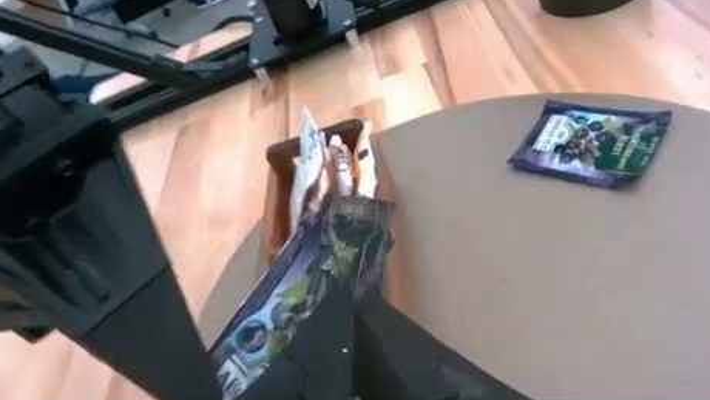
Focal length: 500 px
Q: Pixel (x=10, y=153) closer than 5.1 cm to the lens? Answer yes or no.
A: No.
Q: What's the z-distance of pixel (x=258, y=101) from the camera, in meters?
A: 0.537
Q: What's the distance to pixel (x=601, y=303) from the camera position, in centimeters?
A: 26.5
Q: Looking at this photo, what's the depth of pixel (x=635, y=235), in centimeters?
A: 28.5
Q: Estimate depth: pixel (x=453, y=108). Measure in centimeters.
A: 41.3
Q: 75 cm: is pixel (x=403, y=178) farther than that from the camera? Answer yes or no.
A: No.
